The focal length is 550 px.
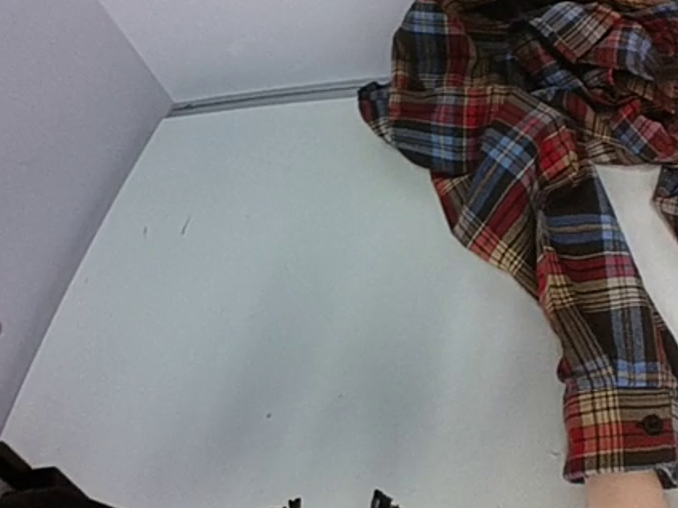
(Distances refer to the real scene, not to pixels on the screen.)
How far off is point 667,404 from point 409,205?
0.290m

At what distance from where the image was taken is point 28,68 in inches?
22.55

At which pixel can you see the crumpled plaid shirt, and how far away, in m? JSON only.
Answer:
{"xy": [558, 87], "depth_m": 0.437}

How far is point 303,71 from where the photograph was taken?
0.674 m

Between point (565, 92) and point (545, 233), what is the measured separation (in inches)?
5.58

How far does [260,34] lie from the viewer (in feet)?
2.104

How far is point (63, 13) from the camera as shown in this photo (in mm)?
607

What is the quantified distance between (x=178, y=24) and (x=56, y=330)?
0.417 metres

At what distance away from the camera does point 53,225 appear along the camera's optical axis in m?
0.627

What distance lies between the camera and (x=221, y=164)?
645 mm

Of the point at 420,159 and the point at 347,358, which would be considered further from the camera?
the point at 420,159

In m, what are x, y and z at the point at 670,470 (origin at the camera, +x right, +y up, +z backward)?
(0.198, -0.130, -0.272)

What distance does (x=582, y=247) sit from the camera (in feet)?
1.190

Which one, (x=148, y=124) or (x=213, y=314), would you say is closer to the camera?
(x=213, y=314)

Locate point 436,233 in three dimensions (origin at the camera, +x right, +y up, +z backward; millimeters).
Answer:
(85, 18, -475)

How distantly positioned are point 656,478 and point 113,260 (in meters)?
0.590

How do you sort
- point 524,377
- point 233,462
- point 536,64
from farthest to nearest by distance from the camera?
point 536,64 > point 233,462 > point 524,377

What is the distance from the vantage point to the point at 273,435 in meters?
0.424
